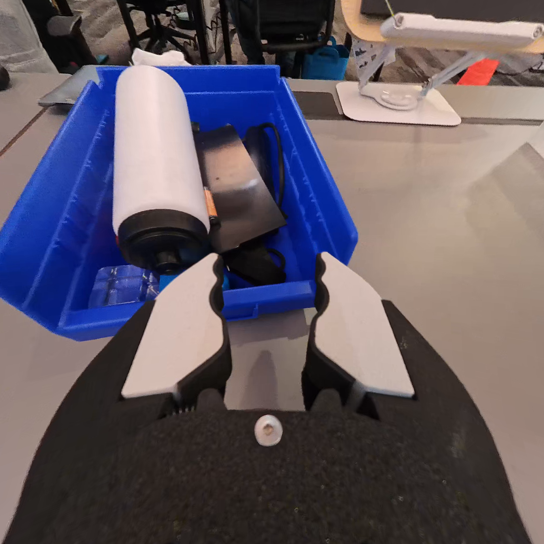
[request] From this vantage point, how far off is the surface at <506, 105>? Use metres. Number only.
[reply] 0.482
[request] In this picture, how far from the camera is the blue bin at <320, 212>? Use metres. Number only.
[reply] 0.187
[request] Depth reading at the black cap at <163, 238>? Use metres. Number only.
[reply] 0.163
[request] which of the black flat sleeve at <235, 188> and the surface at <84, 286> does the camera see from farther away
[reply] black flat sleeve at <235, 188>
